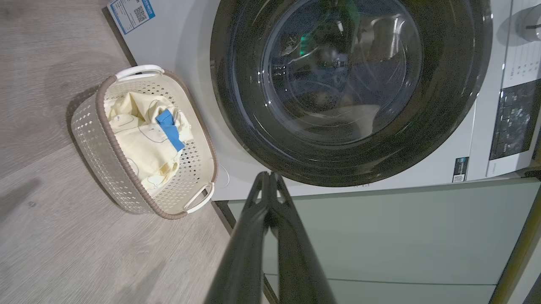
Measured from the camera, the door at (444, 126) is 0.36 m away.
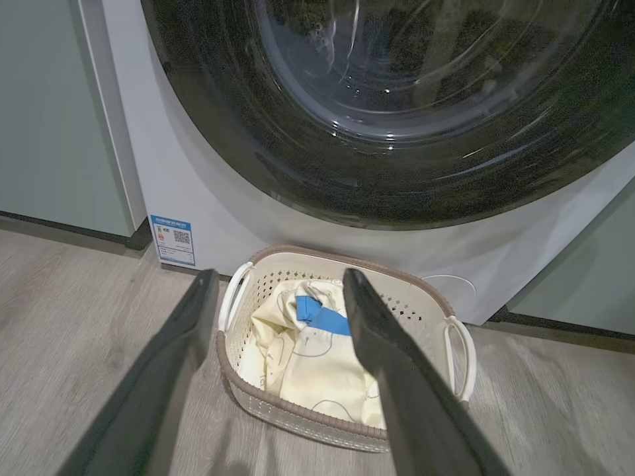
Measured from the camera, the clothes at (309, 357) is 0.37 m away.
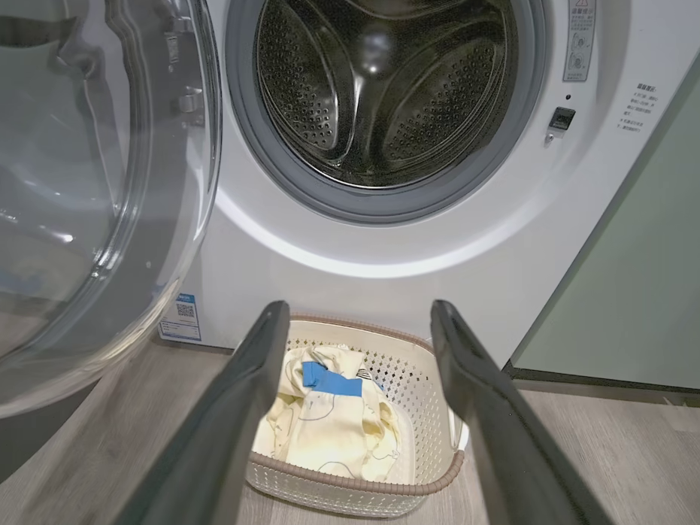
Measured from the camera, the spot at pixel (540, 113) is 0.38 m away.
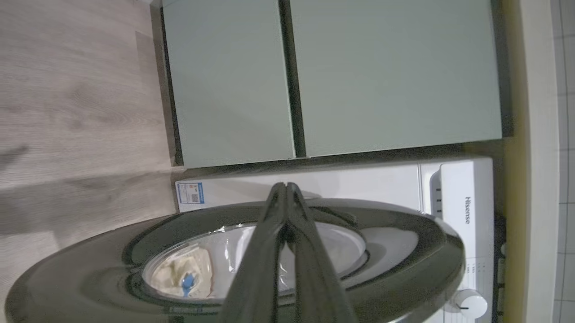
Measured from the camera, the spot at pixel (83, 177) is 0.51 m away.
